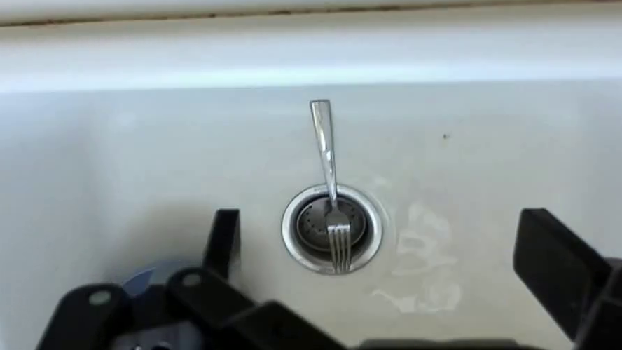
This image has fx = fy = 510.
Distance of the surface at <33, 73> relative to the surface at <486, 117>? 0.406 meters
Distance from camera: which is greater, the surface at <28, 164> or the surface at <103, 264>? the surface at <103, 264>
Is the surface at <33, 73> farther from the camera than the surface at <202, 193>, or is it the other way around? the surface at <202, 193>
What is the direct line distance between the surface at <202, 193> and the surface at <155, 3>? 0.274 meters
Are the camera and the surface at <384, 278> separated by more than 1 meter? no
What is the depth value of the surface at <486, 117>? 0.520 meters
